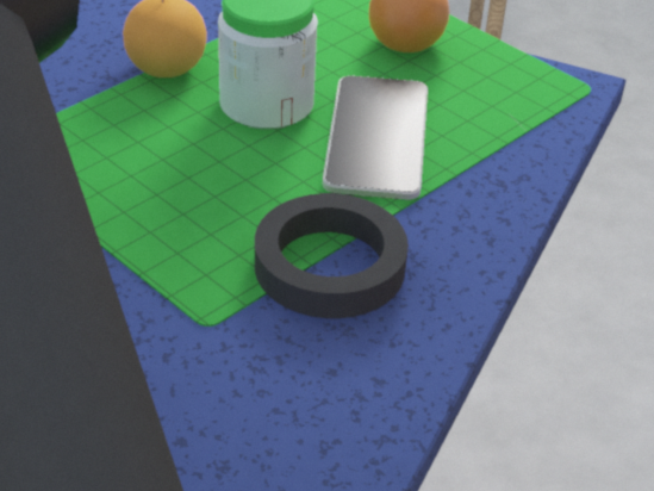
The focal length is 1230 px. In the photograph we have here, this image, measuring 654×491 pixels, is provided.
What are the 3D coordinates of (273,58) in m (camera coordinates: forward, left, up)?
(0.969, 0.042, 0.146)

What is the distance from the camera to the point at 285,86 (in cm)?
98.9

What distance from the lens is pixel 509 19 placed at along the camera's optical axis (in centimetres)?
283.5

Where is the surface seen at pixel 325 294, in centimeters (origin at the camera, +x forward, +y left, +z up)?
(83.7, 0.1, -3.4)

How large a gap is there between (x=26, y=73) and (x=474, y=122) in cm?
52.3

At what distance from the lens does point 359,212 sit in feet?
2.962

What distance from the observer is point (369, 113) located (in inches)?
40.46

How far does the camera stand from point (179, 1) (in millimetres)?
1044

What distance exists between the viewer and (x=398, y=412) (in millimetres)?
791

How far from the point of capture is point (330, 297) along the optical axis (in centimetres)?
83.8

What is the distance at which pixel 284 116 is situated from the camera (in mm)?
1007

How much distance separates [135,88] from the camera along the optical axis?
1.058 meters

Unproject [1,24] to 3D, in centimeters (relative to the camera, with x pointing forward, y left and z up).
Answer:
(60.4, 16.1, 10.9)
